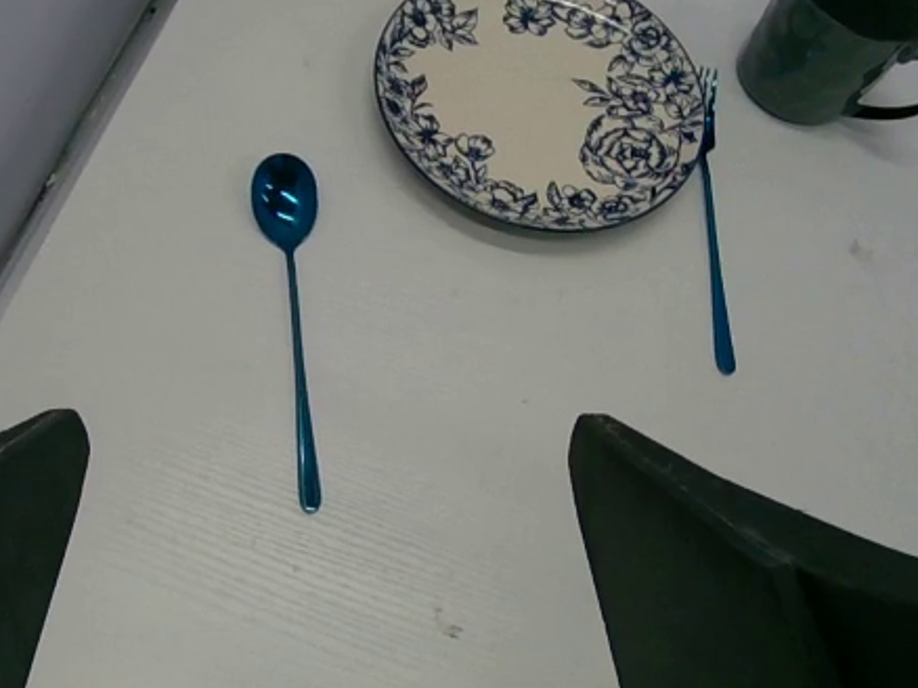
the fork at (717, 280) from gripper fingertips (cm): 42
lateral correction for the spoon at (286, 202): left
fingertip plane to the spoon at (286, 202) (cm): 28
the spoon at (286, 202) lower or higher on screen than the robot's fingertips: higher
